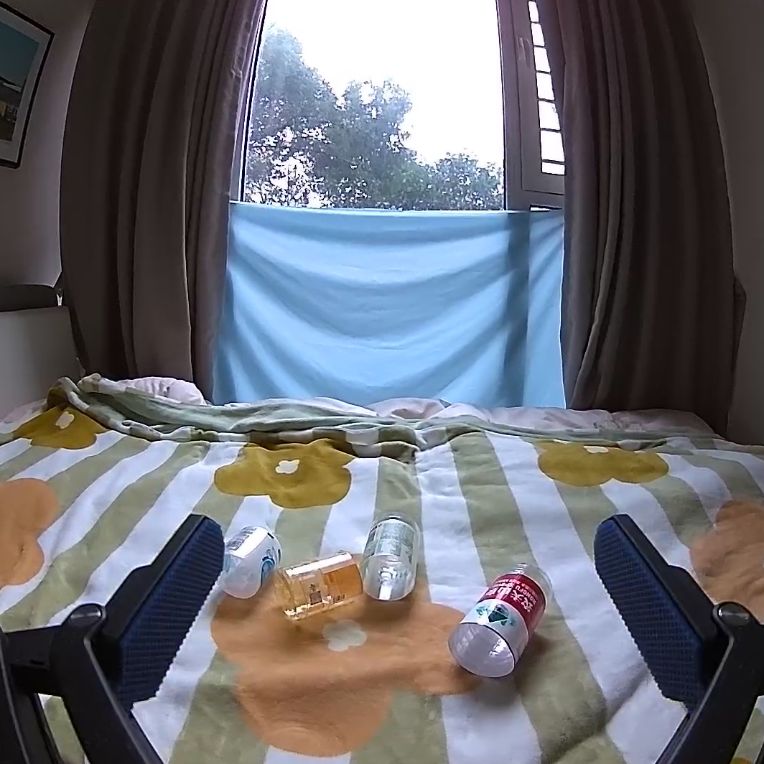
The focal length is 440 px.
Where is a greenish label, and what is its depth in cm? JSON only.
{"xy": [392, 558], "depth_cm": 45.0}
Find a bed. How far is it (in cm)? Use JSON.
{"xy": [550, 752], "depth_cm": 23.6}
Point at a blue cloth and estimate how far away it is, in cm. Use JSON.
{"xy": [378, 306], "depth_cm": 130.8}
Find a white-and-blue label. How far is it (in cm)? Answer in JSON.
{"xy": [252, 561], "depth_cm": 43.7}
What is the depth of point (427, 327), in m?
1.32
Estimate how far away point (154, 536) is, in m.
0.52
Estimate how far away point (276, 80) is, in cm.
116.4
